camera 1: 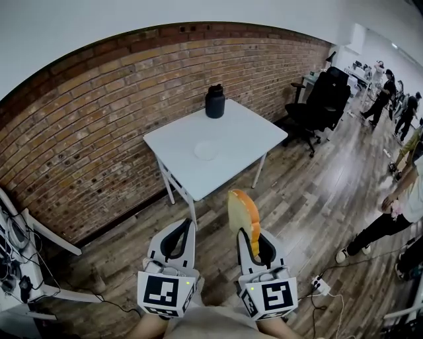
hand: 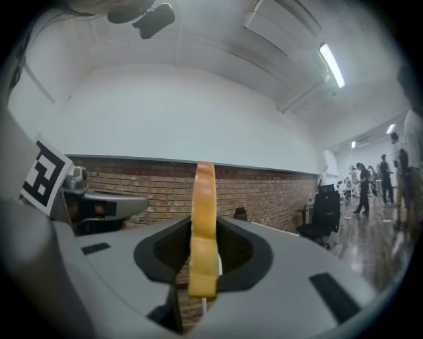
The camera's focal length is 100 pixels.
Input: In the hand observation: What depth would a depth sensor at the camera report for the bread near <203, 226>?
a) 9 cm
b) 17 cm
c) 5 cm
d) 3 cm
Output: a
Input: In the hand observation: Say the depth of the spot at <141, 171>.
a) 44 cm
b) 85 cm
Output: b
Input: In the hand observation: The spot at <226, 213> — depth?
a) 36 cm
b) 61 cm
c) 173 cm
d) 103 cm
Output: d
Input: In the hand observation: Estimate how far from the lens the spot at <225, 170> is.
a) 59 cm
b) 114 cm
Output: b
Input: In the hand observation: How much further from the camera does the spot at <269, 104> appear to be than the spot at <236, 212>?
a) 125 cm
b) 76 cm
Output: b
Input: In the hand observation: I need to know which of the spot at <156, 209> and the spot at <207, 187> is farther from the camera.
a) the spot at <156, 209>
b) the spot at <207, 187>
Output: a
